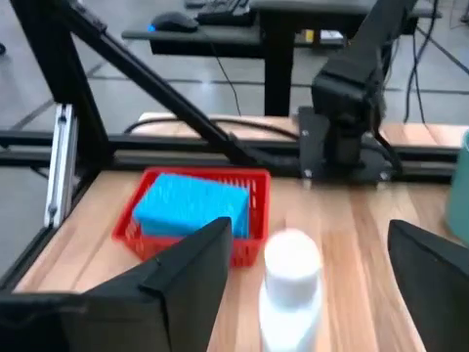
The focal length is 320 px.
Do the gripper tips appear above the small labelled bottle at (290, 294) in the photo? Yes.
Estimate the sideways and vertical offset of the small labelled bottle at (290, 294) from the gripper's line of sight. Move the gripper 0.6 centimeters to the left and 4.6 centimeters down.
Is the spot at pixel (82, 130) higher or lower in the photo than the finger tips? In the photo, the spot at pixel (82, 130) appears higher than the finger tips.
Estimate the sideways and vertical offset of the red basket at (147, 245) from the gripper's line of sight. Move the gripper 14.6 centimeters to the left and 12.1 centimeters down.
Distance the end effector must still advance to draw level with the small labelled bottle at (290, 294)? 2.3 centimeters forward.
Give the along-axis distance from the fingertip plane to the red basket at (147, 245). Around 18.0 centimeters to go.
